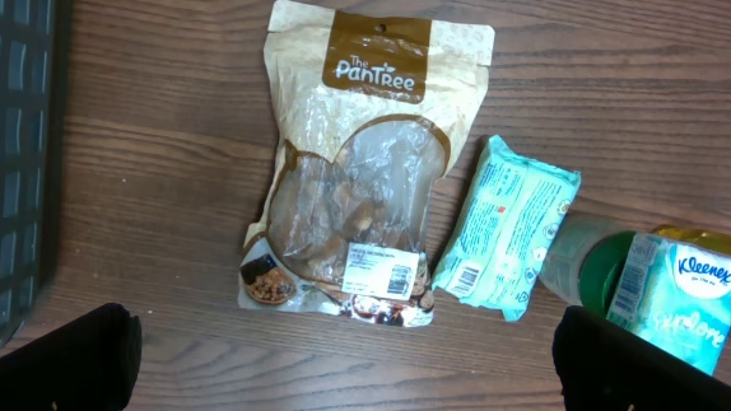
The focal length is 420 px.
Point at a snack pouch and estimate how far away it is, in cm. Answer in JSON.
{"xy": [378, 79], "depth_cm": 27.7}
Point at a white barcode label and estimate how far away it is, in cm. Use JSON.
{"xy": [381, 269], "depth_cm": 28.6}
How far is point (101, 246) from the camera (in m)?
0.315
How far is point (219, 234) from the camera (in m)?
0.317
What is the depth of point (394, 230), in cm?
28.5
